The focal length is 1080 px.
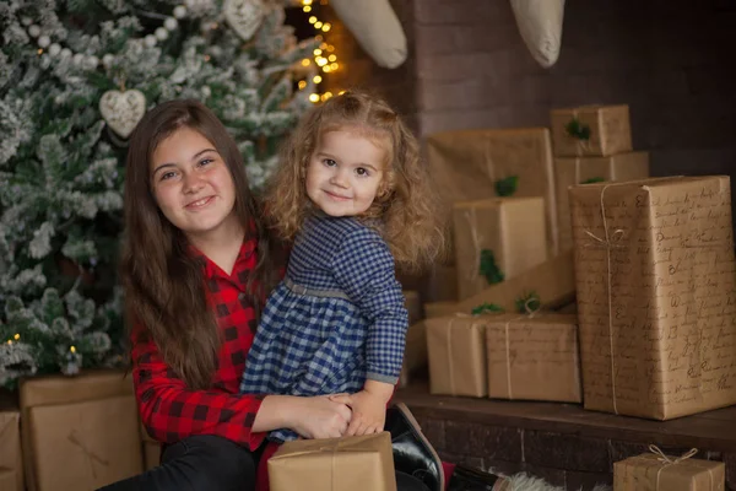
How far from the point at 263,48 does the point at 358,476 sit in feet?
5.21

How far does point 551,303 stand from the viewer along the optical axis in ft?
8.70

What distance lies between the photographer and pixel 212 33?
9.72 feet

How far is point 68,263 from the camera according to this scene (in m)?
3.31

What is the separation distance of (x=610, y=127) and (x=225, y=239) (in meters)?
1.15

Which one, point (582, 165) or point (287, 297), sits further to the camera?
point (582, 165)

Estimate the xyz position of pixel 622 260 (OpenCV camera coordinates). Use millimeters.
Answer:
(540, 33, 2299)

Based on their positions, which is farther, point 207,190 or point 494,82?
point 494,82

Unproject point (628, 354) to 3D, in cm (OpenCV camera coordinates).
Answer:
(56, 23, 231)

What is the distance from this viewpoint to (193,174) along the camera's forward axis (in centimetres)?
221

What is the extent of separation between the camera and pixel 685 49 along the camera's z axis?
11.8ft

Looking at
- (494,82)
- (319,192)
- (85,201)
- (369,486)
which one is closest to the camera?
(369,486)

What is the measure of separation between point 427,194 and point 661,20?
5.74 feet

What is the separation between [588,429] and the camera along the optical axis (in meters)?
2.34

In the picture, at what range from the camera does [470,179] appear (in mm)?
3123

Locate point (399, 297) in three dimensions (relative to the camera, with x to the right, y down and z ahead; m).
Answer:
(0.06, 0.10, 2.03)

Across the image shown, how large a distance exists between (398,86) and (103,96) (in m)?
0.96

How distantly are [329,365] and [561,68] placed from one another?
1802 millimetres

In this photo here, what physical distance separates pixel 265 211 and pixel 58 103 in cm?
73

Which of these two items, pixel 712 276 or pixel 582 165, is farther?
pixel 582 165

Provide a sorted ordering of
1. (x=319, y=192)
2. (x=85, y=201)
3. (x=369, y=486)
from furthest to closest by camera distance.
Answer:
(x=85, y=201) > (x=319, y=192) > (x=369, y=486)

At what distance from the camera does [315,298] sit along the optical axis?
2080 mm

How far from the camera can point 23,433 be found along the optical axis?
2.65 meters
